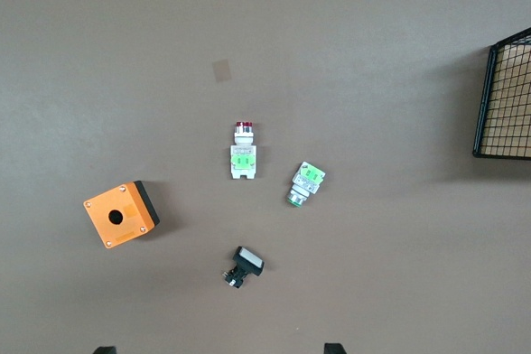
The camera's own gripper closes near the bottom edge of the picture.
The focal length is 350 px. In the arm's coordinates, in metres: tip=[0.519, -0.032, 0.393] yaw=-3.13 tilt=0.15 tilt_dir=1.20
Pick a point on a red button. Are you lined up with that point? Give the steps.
Red button: at (243, 153)
Going straight down, the gripper lands at: (252, 202)
Offset right in the picture ≈ -0.011 m
Offset up in the picture ≈ 0.078 m
Picture right, in the arm's axes = (cos(yaw), sin(yaw)) = (cos(-3.13), sin(-3.13)) = (-1.000, -0.012)
Picture up, in the arm's axes = (-sin(yaw), cos(yaw)) = (0.012, -1.000)
Move = offset right · picture right + offset up · picture up = -0.011 · (-1.000, -0.012) + 0.078 · (0.012, -1.000) = (0.012, -0.078) m
Goal = tip + move = (0.519, -0.032) + (0.012, -0.078) = (0.531, -0.110) m
Length of the move = √(0.012² + (-0.078)²) = 0.079 m
Lined up (within 0.02 m)? 0.079 ≥ 0.02, so no
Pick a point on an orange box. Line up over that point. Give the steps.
Orange box: at (120, 215)
Going straight down, the gripper lands at: (252, 202)
Offset right in the picture ≈ -0.192 m
Offset up in the picture ≈ -0.008 m
Picture right, in the arm's axes = (cos(yaw), sin(yaw)) = (cos(-3.13), sin(-3.13)) = (-1.000, -0.012)
Picture up, in the arm's axes = (-sin(yaw), cos(yaw)) = (0.012, -1.000)
Move = offset right · picture right + offset up · picture up = -0.192 · (-1.000, -0.012) + (-0.008) · (0.012, -1.000) = (0.192, 0.010) m
Goal = tip + move = (0.519, -0.032) + (0.192, 0.010) = (0.711, -0.022) m
Length of the move = √(0.192² + 0.010²) = 0.192 m
Lined up already (within 0.02 m)? 0.192 ≥ 0.02, so no
